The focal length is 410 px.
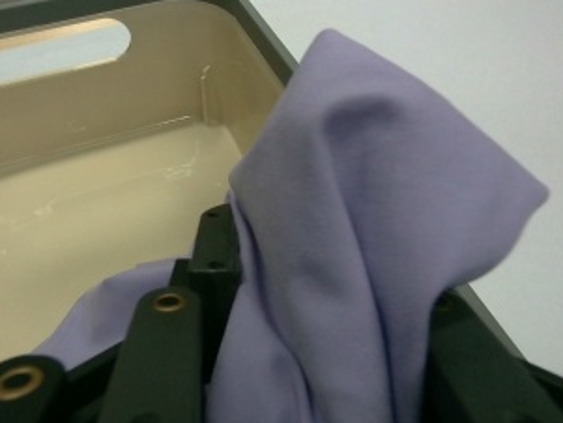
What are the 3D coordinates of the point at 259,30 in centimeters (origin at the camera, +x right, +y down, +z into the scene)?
(-1.0, -7.7, 17.3)

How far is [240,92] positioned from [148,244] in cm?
9.5

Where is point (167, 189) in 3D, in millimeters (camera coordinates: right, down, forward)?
(-66, -12, 228)

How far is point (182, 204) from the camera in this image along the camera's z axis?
8.76 inches

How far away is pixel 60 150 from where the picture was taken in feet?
0.776

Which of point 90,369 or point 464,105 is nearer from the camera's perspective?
point 90,369

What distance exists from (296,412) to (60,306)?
0.517 feet

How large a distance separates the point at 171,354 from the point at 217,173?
18.4 cm

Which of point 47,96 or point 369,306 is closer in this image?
point 369,306

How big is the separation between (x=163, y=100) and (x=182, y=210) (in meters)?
0.075

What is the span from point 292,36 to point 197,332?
1.022 feet

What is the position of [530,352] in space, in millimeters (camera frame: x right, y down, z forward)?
(108, 62, 188)

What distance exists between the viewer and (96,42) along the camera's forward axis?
1.038ft

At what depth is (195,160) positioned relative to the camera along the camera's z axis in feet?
0.794

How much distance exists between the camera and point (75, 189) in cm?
22.4

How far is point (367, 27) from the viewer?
13.51 inches

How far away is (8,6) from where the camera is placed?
7.05 inches

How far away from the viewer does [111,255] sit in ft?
0.661

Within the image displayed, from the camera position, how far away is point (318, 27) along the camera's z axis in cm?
34.0

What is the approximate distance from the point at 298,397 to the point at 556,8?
0.434 m

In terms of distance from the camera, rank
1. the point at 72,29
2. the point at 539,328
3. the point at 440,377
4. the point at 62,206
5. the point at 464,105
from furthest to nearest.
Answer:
the point at 72,29 > the point at 464,105 > the point at 62,206 > the point at 539,328 > the point at 440,377

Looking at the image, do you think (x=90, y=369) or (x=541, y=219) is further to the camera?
(x=541, y=219)

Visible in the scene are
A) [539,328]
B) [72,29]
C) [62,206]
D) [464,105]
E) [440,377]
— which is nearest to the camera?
[440,377]
